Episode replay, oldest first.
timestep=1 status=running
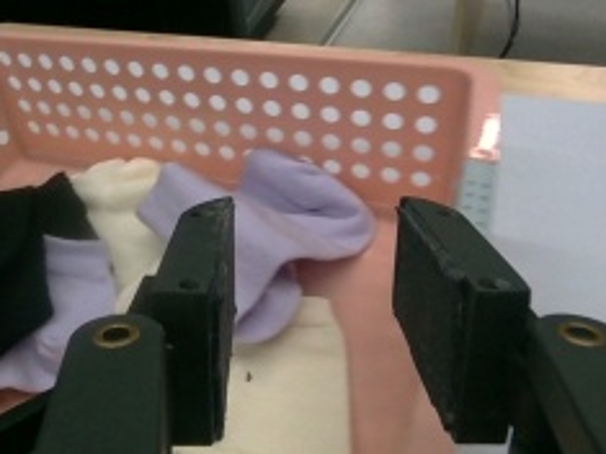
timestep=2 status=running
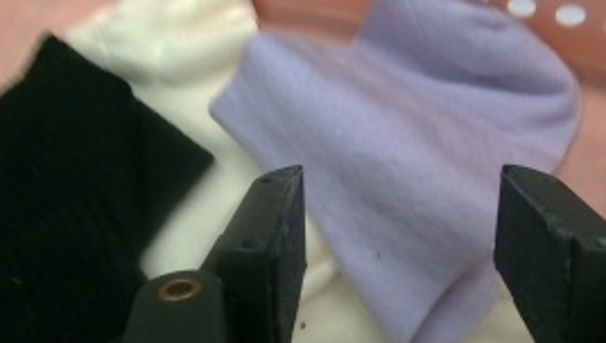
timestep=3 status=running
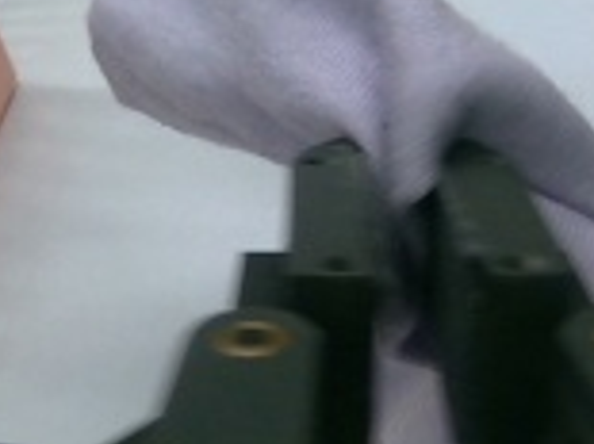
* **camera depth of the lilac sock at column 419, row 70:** 4.1 in
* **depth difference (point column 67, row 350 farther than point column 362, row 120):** 3.9 in
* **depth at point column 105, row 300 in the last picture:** 8.4 in
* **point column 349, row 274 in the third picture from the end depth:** 10.4 in
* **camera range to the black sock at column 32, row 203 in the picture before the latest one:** 6.0 in
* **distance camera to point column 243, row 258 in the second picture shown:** 2.8 in
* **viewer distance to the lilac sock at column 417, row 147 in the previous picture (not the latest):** 4.8 in
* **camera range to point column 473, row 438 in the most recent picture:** 3.2 in
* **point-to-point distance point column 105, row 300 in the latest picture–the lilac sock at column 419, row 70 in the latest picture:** 5.2 in
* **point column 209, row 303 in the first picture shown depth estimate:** 2.9 in
